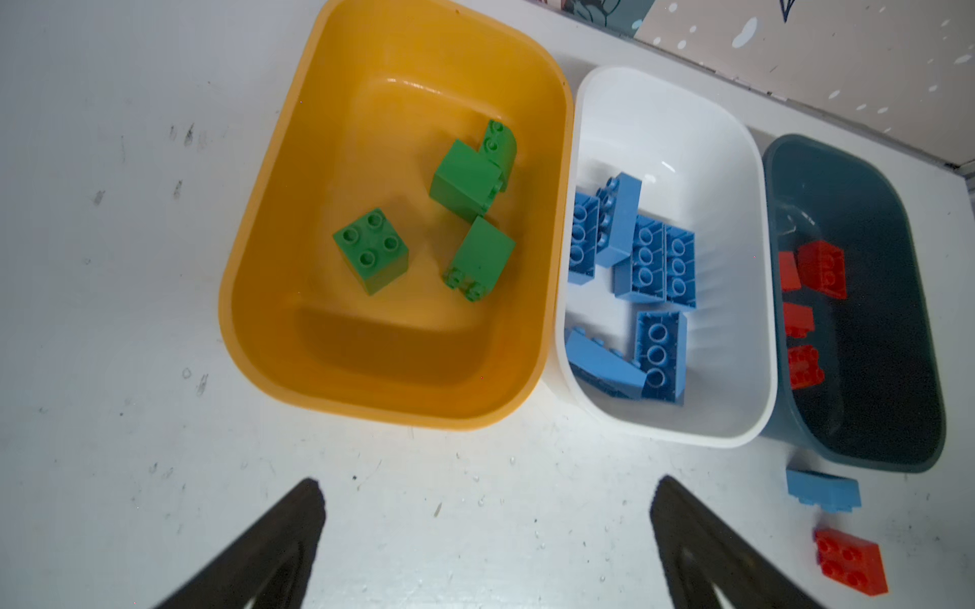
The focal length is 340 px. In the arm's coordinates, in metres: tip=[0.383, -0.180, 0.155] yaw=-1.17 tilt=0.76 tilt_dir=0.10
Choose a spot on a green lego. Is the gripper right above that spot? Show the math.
Green lego: pixel (479, 261)
Where the gripper would land: (423, 434)
Error right in the image ≈ 0.028 m
Error up in the image ≈ 0.103 m
Image right, in the arm's axes = (cos(yaw), sin(yaw)) = (cos(-1.17), sin(-1.17)) = (0.390, -0.921)
Image up, in the arm's axes = (-sin(yaw), cos(yaw)) = (0.921, 0.390)
Move = error right × image right + error up × image up = 0.028 × (0.390, -0.921) + 0.103 × (0.921, 0.390) = (0.106, 0.014) m
New position = tip + move = (0.383, -0.180) + (0.106, 0.014) = (0.489, -0.166) m
Distance to move = √(0.106² + 0.014²) = 0.107 m
Lined up (within 0.02 m)? 0.107 ≥ 0.02, so no
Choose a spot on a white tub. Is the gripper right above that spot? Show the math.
White tub: pixel (655, 132)
Where the gripper would land: (423, 434)
Error right in the image ≈ 0.186 m
Error up in the image ≈ 0.230 m
Image right, in the arm's axes = (cos(yaw), sin(yaw)) = (cos(-1.17), sin(-1.17)) = (0.390, -0.921)
Image up, in the arm's axes = (-sin(yaw), cos(yaw)) = (0.921, 0.390)
Move = error right × image right + error up × image up = 0.186 × (0.390, -0.921) + 0.230 × (0.921, 0.390) = (0.284, -0.082) m
New position = tip + move = (0.383, -0.180) + (0.284, -0.082) = (0.667, -0.262) m
Distance to move = √(0.284² + (-0.082)²) = 0.296 m
Lined up (within 0.02 m)? 0.296 ≥ 0.02, so no
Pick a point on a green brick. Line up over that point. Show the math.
Green brick: pixel (374, 248)
Where the gripper would land: (423, 434)
Error right in the image ≈ -0.038 m
Error up in the image ≈ 0.103 m
Image right, in the arm's axes = (cos(yaw), sin(yaw)) = (cos(-1.17), sin(-1.17)) = (0.390, -0.921)
Image up, in the arm's axes = (-sin(yaw), cos(yaw)) = (0.921, 0.390)
Move = error right × image right + error up × image up = -0.038 × (0.390, -0.921) + 0.103 × (0.921, 0.390) = (0.080, 0.075) m
New position = tip + move = (0.383, -0.180) + (0.080, 0.075) = (0.463, -0.105) m
Distance to move = √(0.080² + 0.075²) = 0.110 m
Lined up before moving (within 0.02 m)? 0.110 ≥ 0.02, so no
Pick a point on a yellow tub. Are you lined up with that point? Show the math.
Yellow tub: pixel (408, 74)
Where the gripper would land: (423, 434)
Error right in the image ≈ -0.024 m
Error up in the image ≈ 0.247 m
Image right, in the arm's axes = (cos(yaw), sin(yaw)) = (cos(-1.17), sin(-1.17)) = (0.390, -0.921)
Image up, in the arm's axes = (-sin(yaw), cos(yaw)) = (0.921, 0.390)
Move = error right × image right + error up × image up = -0.024 × (0.390, -0.921) + 0.247 × (0.921, 0.390) = (0.218, 0.118) m
New position = tip + move = (0.383, -0.180) + (0.218, 0.118) = (0.601, -0.062) m
Distance to move = √(0.218² + 0.118²) = 0.248 m
Lined up (within 0.02 m)? 0.248 ≥ 0.02, so no
